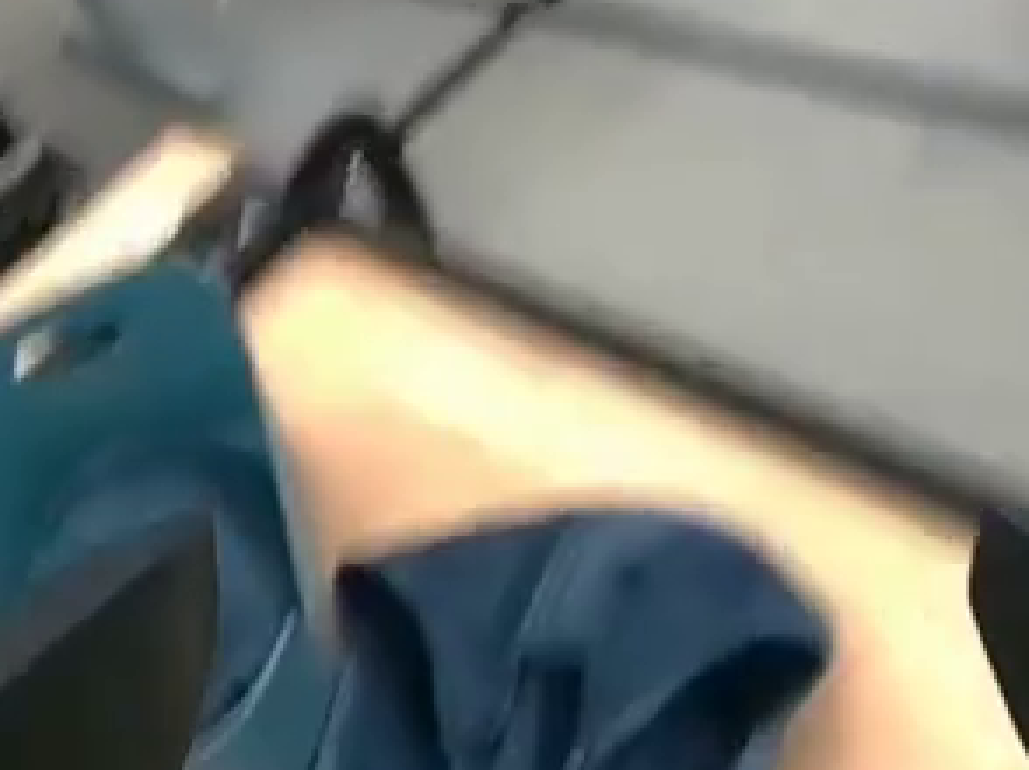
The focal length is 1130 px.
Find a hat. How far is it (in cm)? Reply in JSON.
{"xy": [589, 649], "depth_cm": 45.5}
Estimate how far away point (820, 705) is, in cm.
44.6
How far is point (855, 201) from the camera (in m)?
1.76
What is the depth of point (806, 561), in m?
0.49
